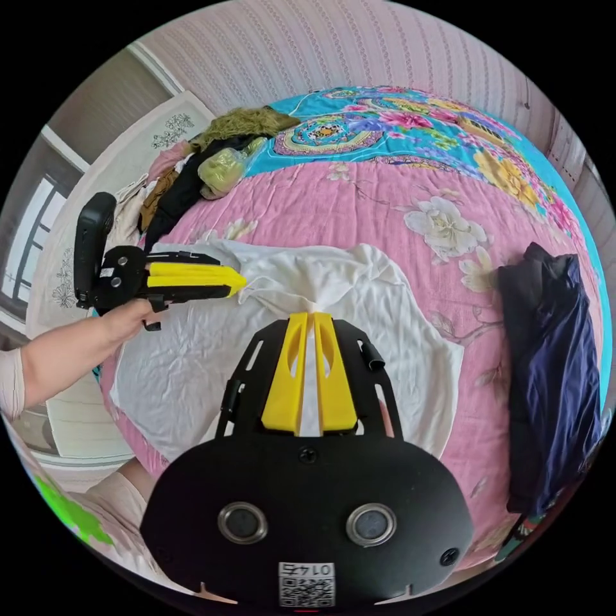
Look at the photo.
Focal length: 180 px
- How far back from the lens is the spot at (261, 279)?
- ~24.0 cm
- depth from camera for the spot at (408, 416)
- ~15.6 cm
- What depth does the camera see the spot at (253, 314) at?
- ~24.2 cm
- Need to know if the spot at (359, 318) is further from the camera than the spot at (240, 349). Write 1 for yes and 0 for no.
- 0
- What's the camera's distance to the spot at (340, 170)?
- ~27.3 cm
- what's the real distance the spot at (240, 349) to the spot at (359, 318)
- ~16.5 cm
